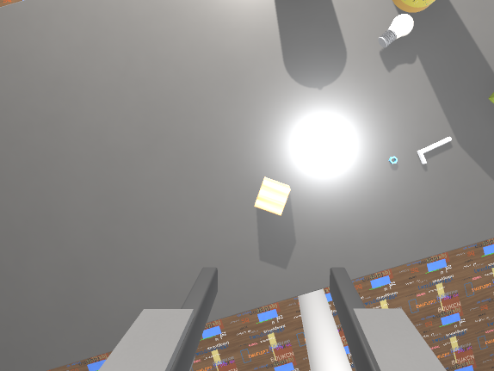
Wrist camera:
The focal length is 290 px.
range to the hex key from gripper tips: 14 inches
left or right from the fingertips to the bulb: right
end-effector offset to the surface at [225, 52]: 3 inches to the left / 7 inches up / 11 inches forward
